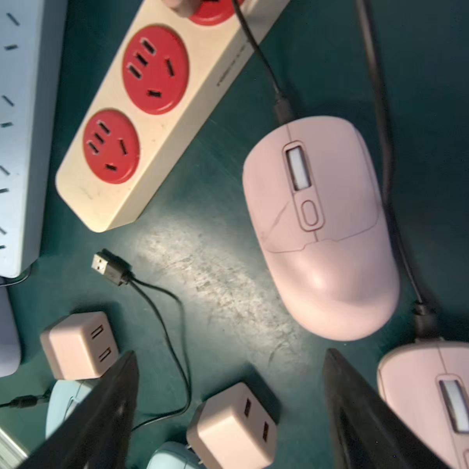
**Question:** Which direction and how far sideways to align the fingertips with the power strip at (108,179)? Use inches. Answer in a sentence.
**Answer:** The left/right gap between the gripper fingers and the power strip at (108,179) measures 3 inches left.

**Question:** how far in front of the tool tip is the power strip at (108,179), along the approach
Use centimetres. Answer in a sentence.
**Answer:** In the pointing direction, the distance still to close between the jaws and the power strip at (108,179) is 8 centimetres.

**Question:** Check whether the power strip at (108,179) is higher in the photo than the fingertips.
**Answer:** Yes.

